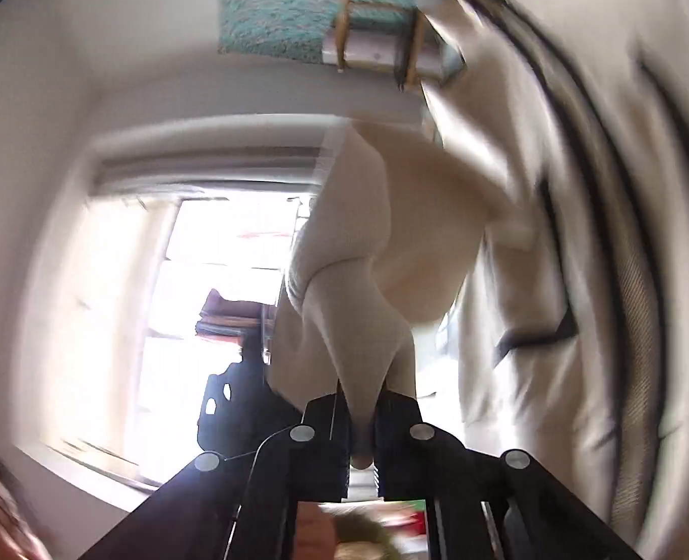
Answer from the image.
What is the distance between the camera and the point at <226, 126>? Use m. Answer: 1.64 metres
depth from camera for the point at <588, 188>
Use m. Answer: 0.12 metres
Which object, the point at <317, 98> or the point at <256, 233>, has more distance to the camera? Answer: the point at <256, 233>
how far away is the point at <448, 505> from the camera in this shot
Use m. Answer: 0.05 metres
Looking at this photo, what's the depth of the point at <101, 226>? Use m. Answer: 2.39 metres
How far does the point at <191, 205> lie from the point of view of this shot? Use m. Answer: 2.73 metres
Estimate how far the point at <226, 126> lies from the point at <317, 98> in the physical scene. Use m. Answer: 0.58 metres
